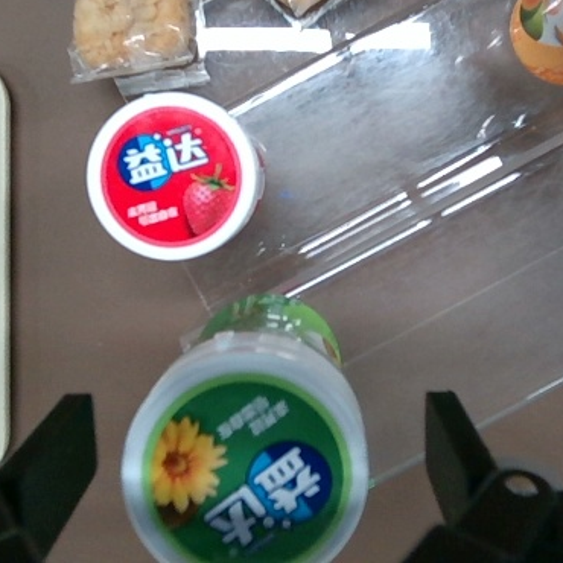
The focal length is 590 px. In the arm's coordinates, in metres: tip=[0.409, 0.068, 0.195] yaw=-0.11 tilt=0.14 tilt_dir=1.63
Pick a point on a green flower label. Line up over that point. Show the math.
Green flower label: pixel (245, 460)
Where the gripper would land: (265, 400)
Gap right in the picture ≈ -0.002 m
Gap up in the picture ≈ -0.003 m
Picture right, in the arm's axes = (cos(yaw), sin(yaw)) = (cos(-0.11), sin(-0.11)) = (0.994, -0.110)
Picture up, in the arm's axes = (-sin(yaw), cos(yaw)) = (0.110, 0.994)
Move = gap right · picture right + gap up · picture up = -0.002 · (0.994, -0.110) + (-0.003) · (0.110, 0.994) = (-0.002, -0.003) m
Target = tip + move = (0.409, 0.068) + (-0.002, -0.003) = (0.407, 0.065) m
Length of the move = √((-0.002)² + (-0.003)²) = 0.004 m
Lined up before the move (within 0.02 m)? 0.004 < 0.02, so yes
